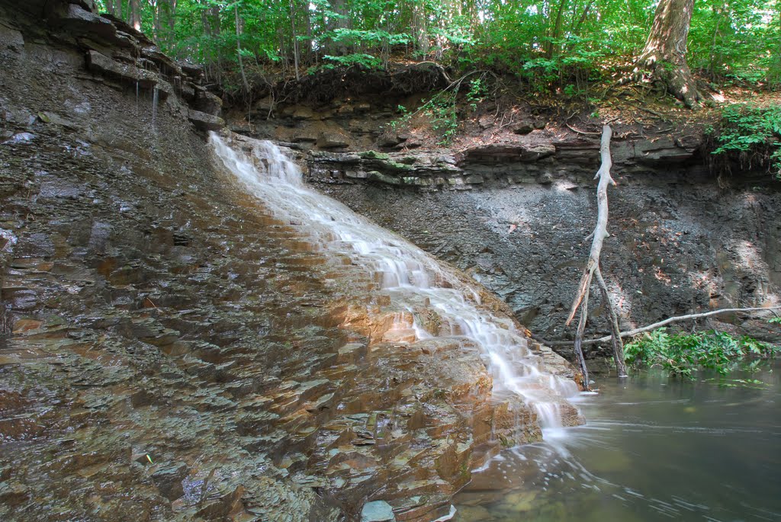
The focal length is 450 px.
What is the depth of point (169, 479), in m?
2.15
